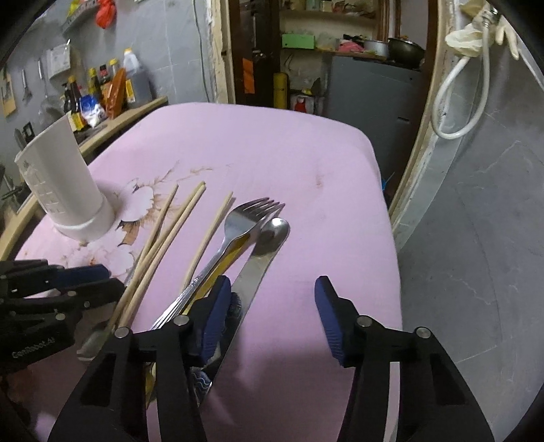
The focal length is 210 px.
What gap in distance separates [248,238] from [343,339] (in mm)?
104

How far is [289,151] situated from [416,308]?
0.79 meters

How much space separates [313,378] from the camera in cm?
9.4

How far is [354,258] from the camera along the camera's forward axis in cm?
14.4

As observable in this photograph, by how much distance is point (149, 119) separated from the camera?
0.36 metres

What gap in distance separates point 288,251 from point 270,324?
55 mm

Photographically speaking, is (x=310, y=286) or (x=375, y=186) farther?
(x=375, y=186)

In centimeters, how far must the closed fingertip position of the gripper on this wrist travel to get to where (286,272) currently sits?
1.6

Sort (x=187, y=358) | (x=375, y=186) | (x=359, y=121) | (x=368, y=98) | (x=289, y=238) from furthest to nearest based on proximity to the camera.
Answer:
1. (x=359, y=121)
2. (x=368, y=98)
3. (x=375, y=186)
4. (x=289, y=238)
5. (x=187, y=358)

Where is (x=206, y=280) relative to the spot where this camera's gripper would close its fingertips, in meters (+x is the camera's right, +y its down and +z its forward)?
(-0.045, 0.001, 0.008)

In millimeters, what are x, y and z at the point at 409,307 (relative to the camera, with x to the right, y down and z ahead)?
(583, 337, 687)

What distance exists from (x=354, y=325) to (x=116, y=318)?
0.526 ft

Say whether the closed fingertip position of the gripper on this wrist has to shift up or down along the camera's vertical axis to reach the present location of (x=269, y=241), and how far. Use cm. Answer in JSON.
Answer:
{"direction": "up", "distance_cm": 2.6}

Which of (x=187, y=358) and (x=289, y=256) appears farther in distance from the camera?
(x=289, y=256)

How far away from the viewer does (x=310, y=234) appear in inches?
6.35

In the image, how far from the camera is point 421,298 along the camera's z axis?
61.4 centimetres

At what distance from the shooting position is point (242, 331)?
11.4 cm

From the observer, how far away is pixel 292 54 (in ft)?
4.34

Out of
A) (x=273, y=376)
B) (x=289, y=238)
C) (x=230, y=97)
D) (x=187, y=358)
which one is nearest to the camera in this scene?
(x=187, y=358)

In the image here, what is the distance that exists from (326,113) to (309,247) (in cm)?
97.3

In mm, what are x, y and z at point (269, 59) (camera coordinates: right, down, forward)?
(-6, -1144, 1089)

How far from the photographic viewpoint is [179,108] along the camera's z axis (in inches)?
15.08

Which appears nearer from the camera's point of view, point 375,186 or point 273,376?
point 273,376

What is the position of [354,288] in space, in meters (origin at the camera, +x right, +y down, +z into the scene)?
(0.057, 0.041, 0.128)

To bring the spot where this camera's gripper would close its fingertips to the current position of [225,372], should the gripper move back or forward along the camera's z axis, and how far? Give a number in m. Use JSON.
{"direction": "back", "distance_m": 0.032}

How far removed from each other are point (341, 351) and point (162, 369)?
0.212 ft

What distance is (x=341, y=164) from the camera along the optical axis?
227mm
